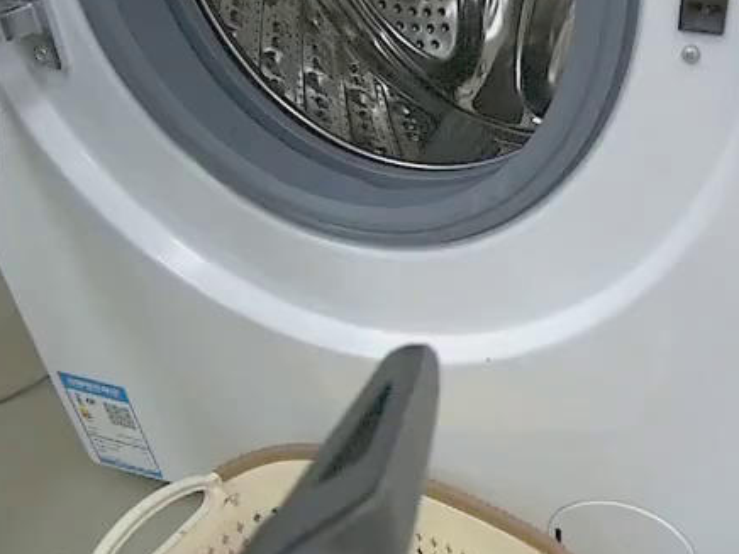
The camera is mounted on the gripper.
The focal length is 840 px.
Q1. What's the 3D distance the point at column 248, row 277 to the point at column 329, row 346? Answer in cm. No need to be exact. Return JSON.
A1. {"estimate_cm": 8}

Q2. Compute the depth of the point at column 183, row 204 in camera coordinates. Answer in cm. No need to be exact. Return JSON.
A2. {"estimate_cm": 62}

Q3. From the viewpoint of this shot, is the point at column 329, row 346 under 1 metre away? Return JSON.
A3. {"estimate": true}

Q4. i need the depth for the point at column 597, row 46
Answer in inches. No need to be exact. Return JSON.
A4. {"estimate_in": 16}

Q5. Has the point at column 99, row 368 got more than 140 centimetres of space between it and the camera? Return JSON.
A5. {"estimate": false}

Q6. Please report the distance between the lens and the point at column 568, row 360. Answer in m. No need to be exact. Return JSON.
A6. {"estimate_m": 0.50}

